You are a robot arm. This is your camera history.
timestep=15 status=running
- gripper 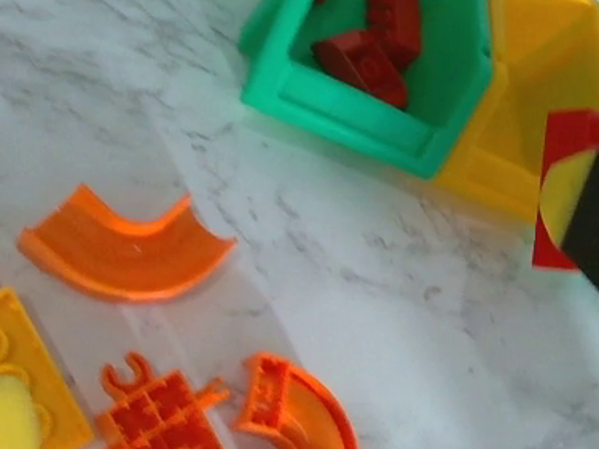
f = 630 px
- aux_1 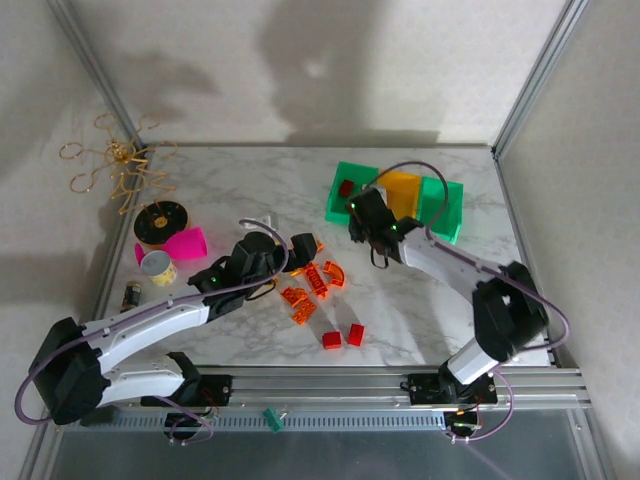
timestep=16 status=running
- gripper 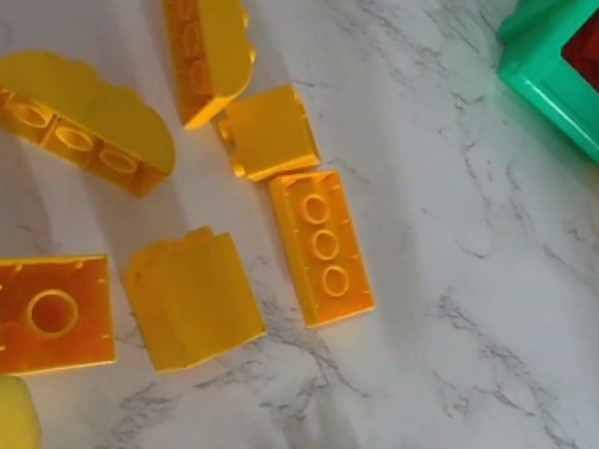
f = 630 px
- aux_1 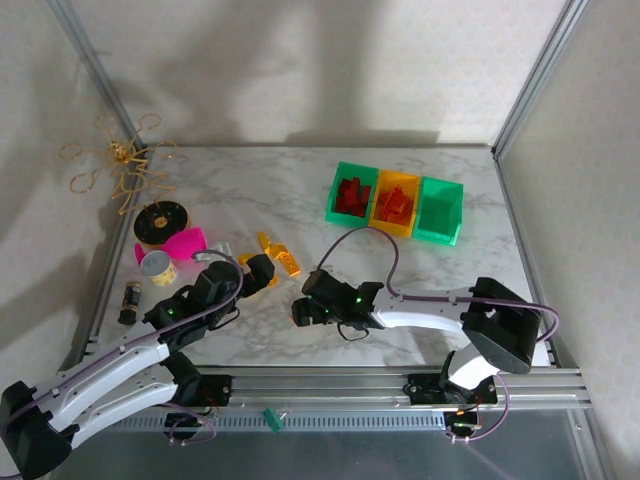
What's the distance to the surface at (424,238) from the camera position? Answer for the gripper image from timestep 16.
The distance from the camera to the surface at (424,238) comes out to 12 inches.
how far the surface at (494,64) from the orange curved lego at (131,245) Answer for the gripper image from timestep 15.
As the crow flies, the surface at (494,64) to the orange curved lego at (131,245) is 8 inches.
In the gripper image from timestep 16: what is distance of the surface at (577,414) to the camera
In camera coordinates, the surface at (577,414) has a depth of 14 inches.
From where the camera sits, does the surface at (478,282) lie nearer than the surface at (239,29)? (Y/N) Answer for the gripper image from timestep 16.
N
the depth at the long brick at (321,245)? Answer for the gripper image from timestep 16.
The scene depth at the long brick at (321,245) is 11 inches.
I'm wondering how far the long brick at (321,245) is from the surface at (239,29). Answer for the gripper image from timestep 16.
In the real scene, the surface at (239,29) and the long brick at (321,245) are separated by 4 inches, point to point.
